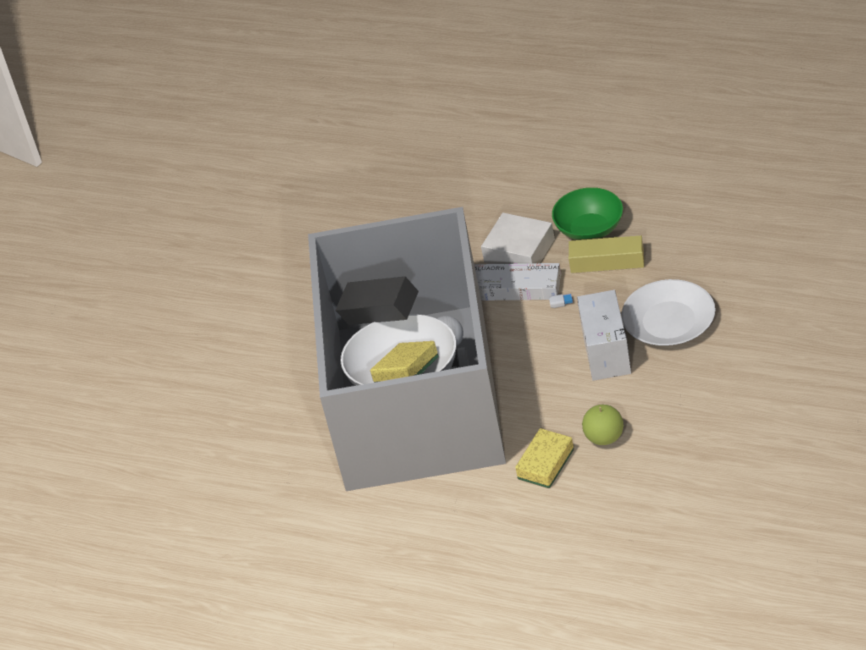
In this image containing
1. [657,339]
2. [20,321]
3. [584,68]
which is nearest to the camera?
[657,339]

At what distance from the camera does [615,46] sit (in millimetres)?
4370

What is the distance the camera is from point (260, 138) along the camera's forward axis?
4341 mm

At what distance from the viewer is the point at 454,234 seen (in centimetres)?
380.1

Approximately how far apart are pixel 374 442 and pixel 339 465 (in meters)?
0.07

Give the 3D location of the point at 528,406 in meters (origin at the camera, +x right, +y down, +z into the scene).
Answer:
(0.157, 0.133, 3.736)

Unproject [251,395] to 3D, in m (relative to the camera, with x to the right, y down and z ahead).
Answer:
(-0.305, 0.119, 3.854)

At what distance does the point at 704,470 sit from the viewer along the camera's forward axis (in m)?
3.58

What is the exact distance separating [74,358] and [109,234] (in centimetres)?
31.6

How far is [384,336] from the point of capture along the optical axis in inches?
146.42

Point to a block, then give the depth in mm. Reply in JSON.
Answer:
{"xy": [377, 300], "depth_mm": 3673}

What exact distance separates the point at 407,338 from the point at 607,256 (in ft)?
1.36

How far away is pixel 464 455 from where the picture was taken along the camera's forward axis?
363.3cm

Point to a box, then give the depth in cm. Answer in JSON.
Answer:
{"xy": [517, 281], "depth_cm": 390.9}

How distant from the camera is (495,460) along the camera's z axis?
11.967 ft

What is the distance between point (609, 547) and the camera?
11.485 feet

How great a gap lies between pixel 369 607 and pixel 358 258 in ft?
2.08

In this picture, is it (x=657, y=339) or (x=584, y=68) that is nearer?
(x=657, y=339)

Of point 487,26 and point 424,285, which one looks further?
point 487,26
